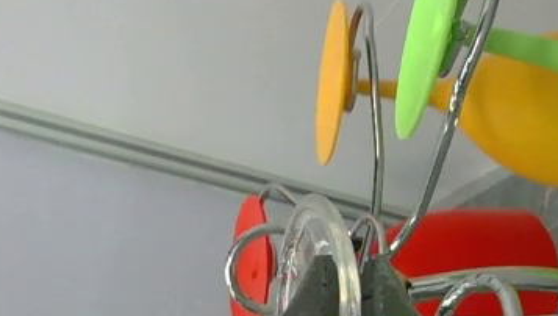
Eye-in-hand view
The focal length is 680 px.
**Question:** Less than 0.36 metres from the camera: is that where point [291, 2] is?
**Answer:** no

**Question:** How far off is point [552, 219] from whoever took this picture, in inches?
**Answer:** It's about 25.8 inches away.

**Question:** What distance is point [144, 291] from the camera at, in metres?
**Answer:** Its depth is about 0.880 metres.

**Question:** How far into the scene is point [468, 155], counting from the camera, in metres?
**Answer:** 0.811 metres, roughly.

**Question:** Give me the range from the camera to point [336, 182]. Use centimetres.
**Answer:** The depth is 94.6 centimetres.

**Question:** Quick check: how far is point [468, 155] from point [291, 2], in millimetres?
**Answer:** Roughly 327 millimetres.

